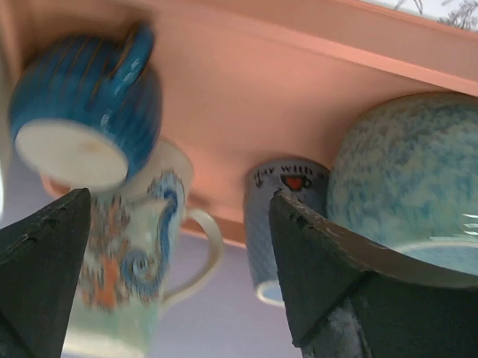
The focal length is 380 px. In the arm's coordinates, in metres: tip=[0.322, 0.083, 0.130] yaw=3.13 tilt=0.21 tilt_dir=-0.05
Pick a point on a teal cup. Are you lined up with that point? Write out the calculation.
Teal cup: at (444, 174)
Spot straight below the gripper: (217, 48)
Error right in the picture: about 0.112 m
Error up in the picture: about -0.008 m
Picture right, in the arm's axes = (cos(yaw), sin(yaw)) = (cos(3.13), sin(3.13)) = (-1.000, 0.012)
Picture up, in the arm's axes = (-sin(yaw), cos(yaw)) = (-0.012, -1.000)
Move = error right * picture right + error up * picture up = 0.112 * (-1.000, 0.012) + (-0.008) * (-0.012, -1.000) = (-0.112, 0.009) m
New position = tip + move = (0.322, 0.083) + (-0.112, 0.009) = (0.210, 0.092) m
Distance to move = sqrt((-0.112)^2 + 0.009^2) = 0.112 m
Lined up (within 0.02 m)? 0.112 >= 0.02, so no
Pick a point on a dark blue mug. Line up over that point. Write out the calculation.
Dark blue mug: at (90, 112)
Spot straight below the gripper: (217, 48)
Error right in the picture: about -0.054 m
Error up in the picture: about -0.005 m
Picture right, in the arm's axes = (cos(yaw), sin(yaw)) = (cos(3.13), sin(3.13)) = (-1.000, 0.012)
Picture up, in the arm's axes = (-sin(yaw), cos(yaw)) = (-0.012, -1.000)
Move = error right * picture right + error up * picture up = -0.054 * (-1.000, 0.012) + (-0.005) * (-0.012, -1.000) = (0.054, 0.004) m
New position = tip + move = (0.322, 0.083) + (0.054, 0.004) = (0.376, 0.087) m
Distance to move = sqrt(0.054^2 + 0.004^2) = 0.054 m
Lined up before moving (within 0.02 m)? 0.054 >= 0.02, so no
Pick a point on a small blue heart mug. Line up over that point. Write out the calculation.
Small blue heart mug: at (289, 182)
Spot straight below the gripper: (217, 48)
Error right in the picture: about 0.059 m
Error up in the picture: about -0.088 m
Picture right, in the arm's axes = (cos(yaw), sin(yaw)) = (cos(3.13), sin(3.13)) = (-1.000, 0.012)
Picture up, in the arm's axes = (-sin(yaw), cos(yaw)) = (-0.012, -1.000)
Move = error right * picture right + error up * picture up = 0.059 * (-1.000, 0.012) + (-0.088) * (-0.012, -1.000) = (-0.058, 0.089) m
New position = tip + move = (0.322, 0.083) + (-0.058, 0.089) = (0.264, 0.172) m
Distance to move = sqrt((-0.058)^2 + 0.089^2) = 0.106 m
Lined up before moving (within 0.02 m)? 0.106 >= 0.02, so no
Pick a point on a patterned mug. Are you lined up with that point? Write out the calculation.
Patterned mug: at (129, 262)
Spot straight below the gripper: (217, 48)
Error right in the picture: about -0.032 m
Error up in the picture: about -0.093 m
Picture right, in the arm's axes = (cos(yaw), sin(yaw)) = (cos(3.13), sin(3.13)) = (-1.000, 0.012)
Picture up, in the arm's axes = (-sin(yaw), cos(yaw)) = (-0.012, -1.000)
Move = error right * picture right + error up * picture up = -0.032 * (-1.000, 0.012) + (-0.093) * (-0.012, -1.000) = (0.033, 0.093) m
New position = tip + move = (0.322, 0.083) + (0.033, 0.093) = (0.355, 0.176) m
Distance to move = sqrt(0.033^2 + 0.093^2) = 0.099 m
Lined up (within 0.02 m)? 0.099 >= 0.02, so no
